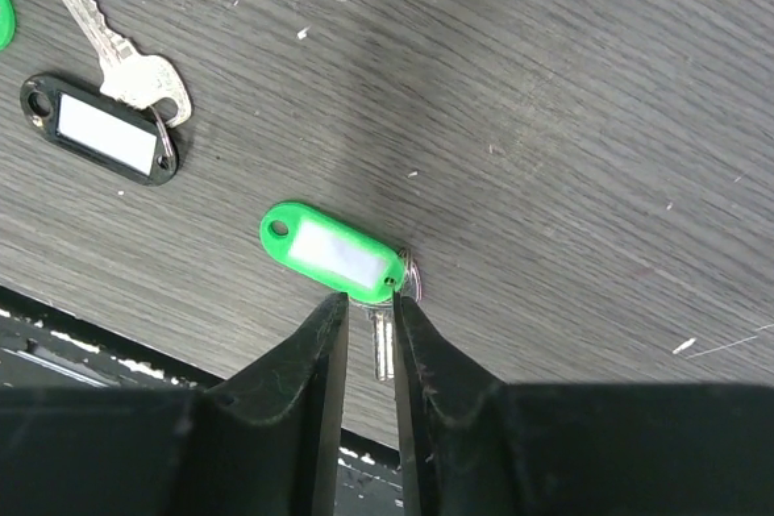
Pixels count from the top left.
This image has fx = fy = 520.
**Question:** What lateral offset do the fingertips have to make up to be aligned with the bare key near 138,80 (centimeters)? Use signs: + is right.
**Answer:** -6.4

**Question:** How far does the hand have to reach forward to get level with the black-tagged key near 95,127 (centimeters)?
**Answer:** 3.9

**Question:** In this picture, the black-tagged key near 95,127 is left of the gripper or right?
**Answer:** left

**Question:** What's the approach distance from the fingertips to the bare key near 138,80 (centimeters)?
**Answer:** 4.5

